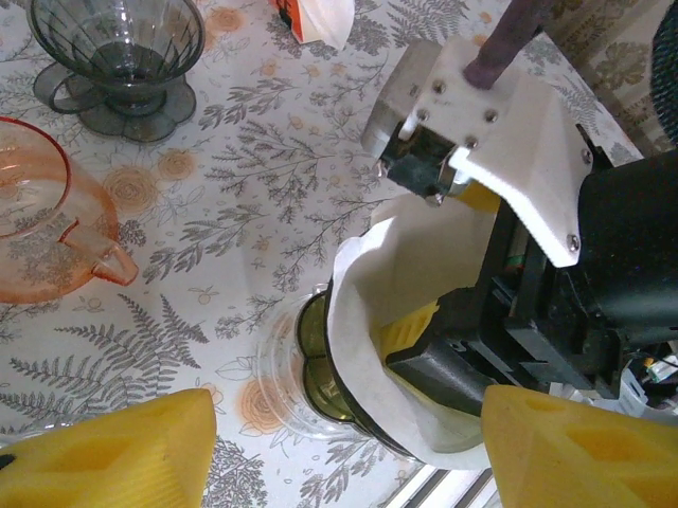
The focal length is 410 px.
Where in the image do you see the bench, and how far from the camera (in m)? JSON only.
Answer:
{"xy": [245, 180], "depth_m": 0.357}

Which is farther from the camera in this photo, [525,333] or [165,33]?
[165,33]

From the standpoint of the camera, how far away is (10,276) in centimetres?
27.3

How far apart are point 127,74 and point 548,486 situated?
370mm

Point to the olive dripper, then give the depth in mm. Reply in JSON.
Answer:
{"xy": [316, 358], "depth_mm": 218}

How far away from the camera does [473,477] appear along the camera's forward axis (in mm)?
337

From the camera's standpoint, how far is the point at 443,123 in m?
0.11

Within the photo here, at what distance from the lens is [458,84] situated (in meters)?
0.12

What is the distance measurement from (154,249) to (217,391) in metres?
0.12

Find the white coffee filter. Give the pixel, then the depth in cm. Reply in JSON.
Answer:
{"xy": [398, 275], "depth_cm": 17.8}

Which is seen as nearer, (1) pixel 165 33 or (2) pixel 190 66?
(2) pixel 190 66

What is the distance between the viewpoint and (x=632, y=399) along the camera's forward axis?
424mm

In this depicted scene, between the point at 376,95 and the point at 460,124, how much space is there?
351 millimetres

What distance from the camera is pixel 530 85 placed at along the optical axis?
0.13 meters

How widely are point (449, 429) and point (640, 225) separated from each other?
10.3 centimetres

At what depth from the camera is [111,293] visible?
0.958 ft

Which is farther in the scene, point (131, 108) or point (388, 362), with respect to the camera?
point (131, 108)

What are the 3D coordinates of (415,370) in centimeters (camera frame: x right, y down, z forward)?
(2.8, 4.5, 15.9)

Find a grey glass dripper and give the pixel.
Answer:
(118, 47)

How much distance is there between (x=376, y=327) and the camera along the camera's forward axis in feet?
0.57

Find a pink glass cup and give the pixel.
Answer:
[27, 206]

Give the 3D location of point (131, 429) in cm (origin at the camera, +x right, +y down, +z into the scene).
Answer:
(-3.7, 3.1, 7.2)
